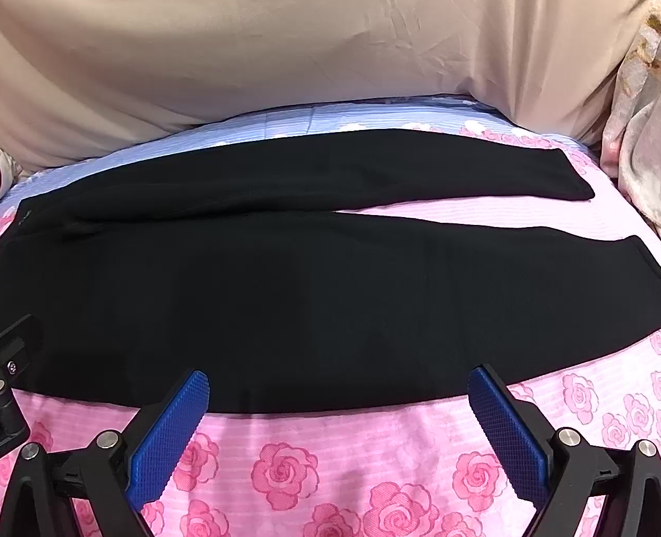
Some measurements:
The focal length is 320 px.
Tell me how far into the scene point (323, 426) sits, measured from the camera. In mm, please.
Roughly 161 millimetres from the viewpoint.
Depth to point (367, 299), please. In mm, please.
It's about 213 millimetres away.
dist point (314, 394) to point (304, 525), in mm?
The distance is about 75 millimetres.
